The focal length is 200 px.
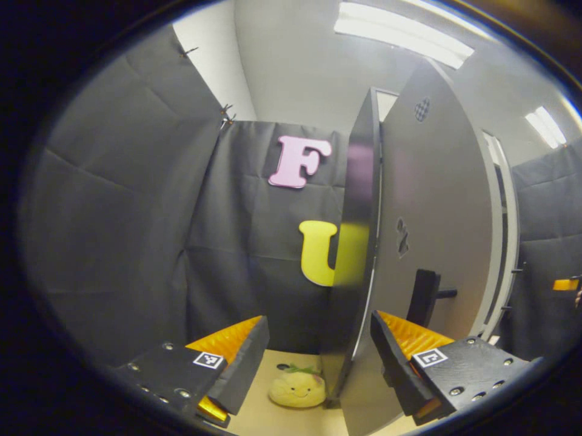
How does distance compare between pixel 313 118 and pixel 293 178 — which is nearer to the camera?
pixel 293 178

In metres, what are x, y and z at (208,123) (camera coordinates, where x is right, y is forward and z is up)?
(-0.493, 0.914, 0.602)

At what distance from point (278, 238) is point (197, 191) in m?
0.511

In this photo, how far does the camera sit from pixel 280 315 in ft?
2.728

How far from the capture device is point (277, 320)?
82.8cm

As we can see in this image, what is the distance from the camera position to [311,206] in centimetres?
93.5

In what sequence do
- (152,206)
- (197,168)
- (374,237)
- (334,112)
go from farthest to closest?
1. (334,112)
2. (197,168)
3. (152,206)
4. (374,237)

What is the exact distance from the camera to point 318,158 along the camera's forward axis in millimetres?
976

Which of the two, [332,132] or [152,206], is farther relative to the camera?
[332,132]

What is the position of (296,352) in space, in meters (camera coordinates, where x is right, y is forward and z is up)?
(-0.005, 0.792, -0.802)

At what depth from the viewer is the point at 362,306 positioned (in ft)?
1.098

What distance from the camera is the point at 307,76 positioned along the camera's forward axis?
1522 mm

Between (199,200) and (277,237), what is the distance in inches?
18.23

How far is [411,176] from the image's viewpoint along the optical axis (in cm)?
26.4

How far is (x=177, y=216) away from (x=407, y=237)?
88.4 cm

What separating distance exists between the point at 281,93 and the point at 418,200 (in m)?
2.333

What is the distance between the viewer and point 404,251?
0.257m
